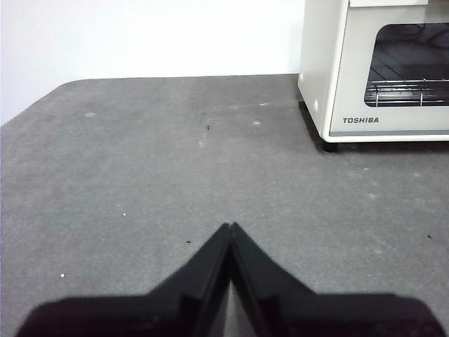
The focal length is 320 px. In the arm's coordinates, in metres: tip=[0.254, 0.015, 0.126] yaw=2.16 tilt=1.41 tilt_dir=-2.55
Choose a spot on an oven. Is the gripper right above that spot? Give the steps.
Oven: pixel (373, 81)
Where the gripper would land: below the picture
Gap right in the picture: about 0.157 m
Gap up in the picture: about 0.250 m
Picture right, in the arm's axes = (cos(yaw), sin(yaw)) = (cos(2.16), sin(2.16)) = (-0.556, 0.831)
Picture up, in the arm's axes = (-sin(yaw), cos(yaw)) = (-0.831, -0.556)
Move = gap right * picture right + gap up * picture up = 0.157 * (-0.556, 0.831) + 0.250 * (-0.831, -0.556) = (-0.295, -0.009) m
Goal = tip + move = (0.254, 0.015) + (-0.295, -0.009) = (-0.041, 0.006) m
Length of the move = sqrt((-0.295)^2 + (-0.009)^2) = 0.295 m
Lined up (within 0.02 m)? 0.295 >= 0.02, so no
